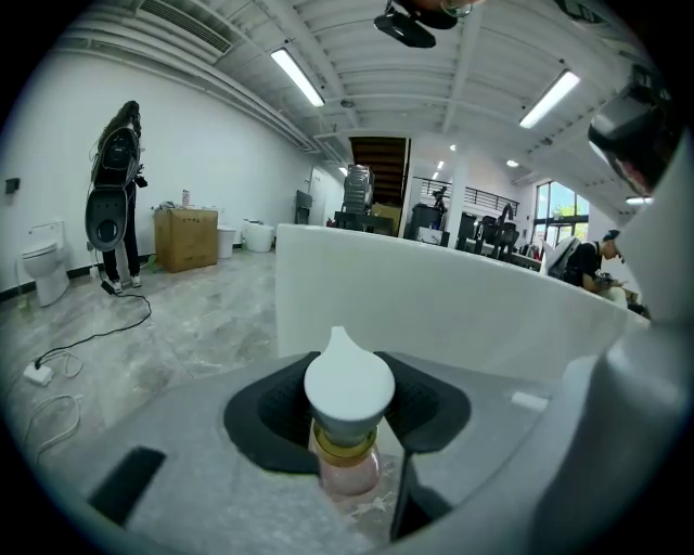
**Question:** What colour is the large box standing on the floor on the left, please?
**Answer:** The large box is brown.

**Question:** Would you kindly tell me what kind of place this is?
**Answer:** It is a spacious indoor room, like a workshop or studio, with a high ceiling.

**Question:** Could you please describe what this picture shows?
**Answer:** A gripper holds a small bottle with a pale pointed top in front of a white surface, in a large white room with a toilet, a cardboard box and a couple of people in the background.

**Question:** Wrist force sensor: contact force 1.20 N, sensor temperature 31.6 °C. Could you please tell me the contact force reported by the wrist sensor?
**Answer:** The reported contact force is 1.20 N.

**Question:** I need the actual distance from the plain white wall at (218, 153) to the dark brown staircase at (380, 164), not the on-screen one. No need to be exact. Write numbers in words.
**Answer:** Three hundred fifty-three centimetres.

